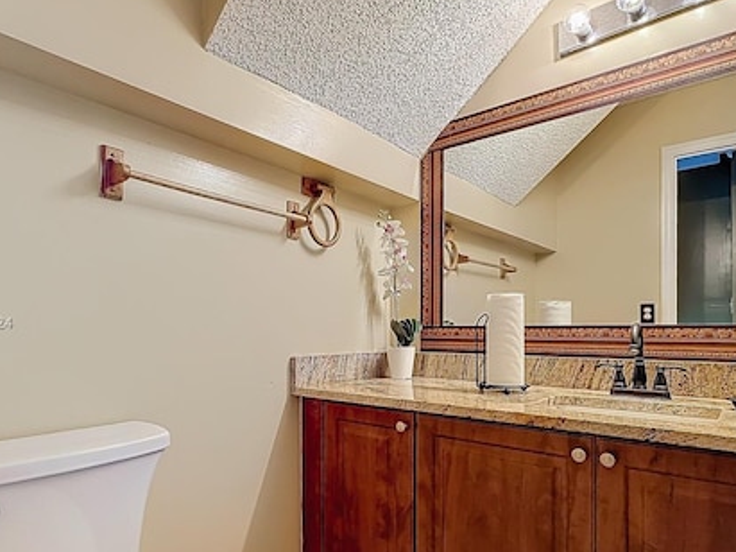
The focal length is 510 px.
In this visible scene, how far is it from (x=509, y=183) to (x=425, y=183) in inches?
14.1

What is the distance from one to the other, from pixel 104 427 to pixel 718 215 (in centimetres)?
187

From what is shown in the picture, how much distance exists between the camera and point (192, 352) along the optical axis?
1.51 metres

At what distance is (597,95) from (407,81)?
0.67m

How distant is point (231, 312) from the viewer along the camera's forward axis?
1.63m

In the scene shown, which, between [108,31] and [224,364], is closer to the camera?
[108,31]

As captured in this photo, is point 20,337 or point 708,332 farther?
point 708,332

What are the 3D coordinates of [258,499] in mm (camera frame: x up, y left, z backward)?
(-761, 372, -1658)

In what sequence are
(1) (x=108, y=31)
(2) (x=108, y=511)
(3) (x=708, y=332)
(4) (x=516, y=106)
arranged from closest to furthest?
(2) (x=108, y=511)
(1) (x=108, y=31)
(3) (x=708, y=332)
(4) (x=516, y=106)

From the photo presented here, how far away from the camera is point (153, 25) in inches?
54.3

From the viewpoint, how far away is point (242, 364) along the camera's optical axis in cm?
164

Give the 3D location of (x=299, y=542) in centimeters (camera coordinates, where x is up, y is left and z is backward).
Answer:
(-98, 25, -178)

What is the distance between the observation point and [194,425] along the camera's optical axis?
1.49 meters

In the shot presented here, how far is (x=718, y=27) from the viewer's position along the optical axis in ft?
5.39

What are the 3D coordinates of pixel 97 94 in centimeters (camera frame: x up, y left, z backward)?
(46, 69, -134)

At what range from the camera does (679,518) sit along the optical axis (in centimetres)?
104

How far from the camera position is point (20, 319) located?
3.86 ft

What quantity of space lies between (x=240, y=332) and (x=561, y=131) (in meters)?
1.38

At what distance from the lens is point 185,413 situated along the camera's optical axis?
1.47 meters

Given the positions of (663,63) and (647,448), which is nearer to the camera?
(647,448)

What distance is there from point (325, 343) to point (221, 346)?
464 mm

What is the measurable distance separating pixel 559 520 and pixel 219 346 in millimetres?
1073

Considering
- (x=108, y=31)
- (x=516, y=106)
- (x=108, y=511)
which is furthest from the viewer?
(x=516, y=106)
